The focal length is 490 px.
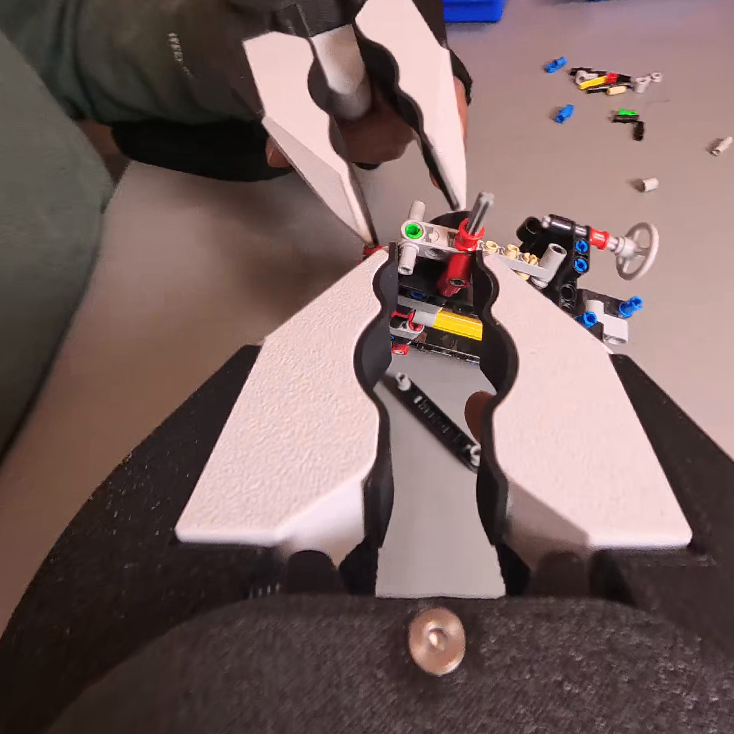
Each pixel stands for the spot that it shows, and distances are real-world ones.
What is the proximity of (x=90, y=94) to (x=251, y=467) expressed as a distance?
418 millimetres

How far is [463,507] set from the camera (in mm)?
204

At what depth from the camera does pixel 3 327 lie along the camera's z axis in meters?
0.27

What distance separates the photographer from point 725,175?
251 mm

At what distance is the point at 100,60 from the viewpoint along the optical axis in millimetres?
349

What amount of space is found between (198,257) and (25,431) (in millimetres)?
124

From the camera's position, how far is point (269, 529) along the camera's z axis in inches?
2.75

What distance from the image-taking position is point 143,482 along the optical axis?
78mm

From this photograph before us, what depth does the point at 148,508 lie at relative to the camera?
75 millimetres

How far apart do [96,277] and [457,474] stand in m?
0.26

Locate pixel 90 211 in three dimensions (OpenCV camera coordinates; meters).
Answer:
(-0.177, -0.107, 0.343)

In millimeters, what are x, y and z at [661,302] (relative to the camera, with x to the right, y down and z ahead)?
(149, -33, 223)

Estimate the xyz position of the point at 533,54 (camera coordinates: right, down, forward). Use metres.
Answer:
(0.140, -0.261, 0.356)

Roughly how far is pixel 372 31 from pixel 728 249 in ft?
0.69

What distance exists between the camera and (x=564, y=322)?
9.7cm

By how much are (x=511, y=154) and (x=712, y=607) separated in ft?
1.01

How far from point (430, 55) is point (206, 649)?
18.9 cm

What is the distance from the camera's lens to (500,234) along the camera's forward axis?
27.0cm
